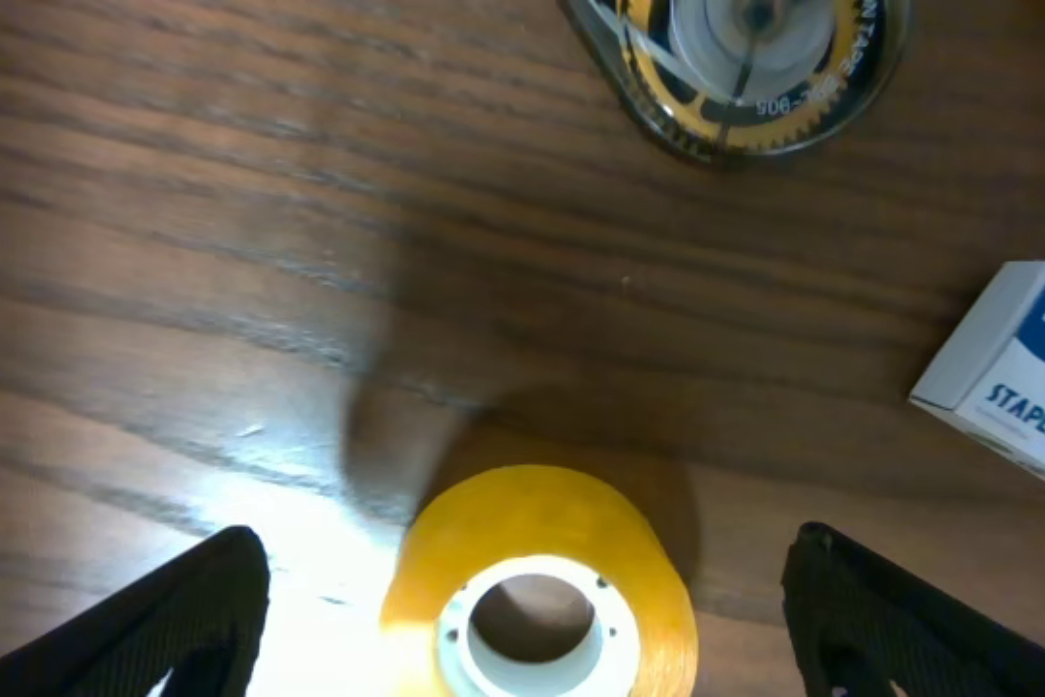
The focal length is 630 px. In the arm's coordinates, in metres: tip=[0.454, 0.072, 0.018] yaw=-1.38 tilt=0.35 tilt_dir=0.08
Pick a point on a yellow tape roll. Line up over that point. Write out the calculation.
Yellow tape roll: at (538, 514)
Spot straight below the gripper: (515, 553)
Error right in the image ≈ 0.004 m
Error up in the image ≈ 0.005 m
Image right, in the arm's axes = (cos(yaw), sin(yaw)) = (cos(-1.38), sin(-1.38)) = (0.190, -0.982)
Image up, in the arm's axes = (-sin(yaw), cos(yaw)) = (0.982, 0.190)
Move = error right * image right + error up * image up = 0.004 * (0.190, -0.982) + 0.005 * (0.982, 0.190) = (0.006, -0.003) m
Target = tip + move = (0.454, 0.072) + (0.006, -0.003) = (0.460, 0.069) m
Distance to move = sqrt(0.006^2 + (-0.003)^2) = 0.007 m
Lined up to begin with (within 0.02 m)? 0.007 < 0.02, so yes
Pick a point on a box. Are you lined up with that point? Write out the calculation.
Box: at (1034, 376)
Spot straight below the gripper: (515, 553)
Error right in the image ≈ 0.088 m
Error up in the image ≈ 0.029 m
Image right, in the arm's axes = (cos(yaw), sin(yaw)) = (cos(-1.38), sin(-1.38)) = (0.190, -0.982)
Image up, in the arm's axes = (-sin(yaw), cos(yaw)) = (0.982, 0.190)
Move = error right * image right + error up * image up = 0.088 * (0.190, -0.982) + 0.029 * (0.982, 0.190) = (0.045, -0.081) m
Target = tip + move = (0.454, 0.072) + (0.045, -0.081) = (0.499, -0.009) m
Distance to move = sqrt(0.045^2 + (-0.081)^2) = 0.093 m
Lined up (within 0.02 m)? 0.093 >= 0.02, so no
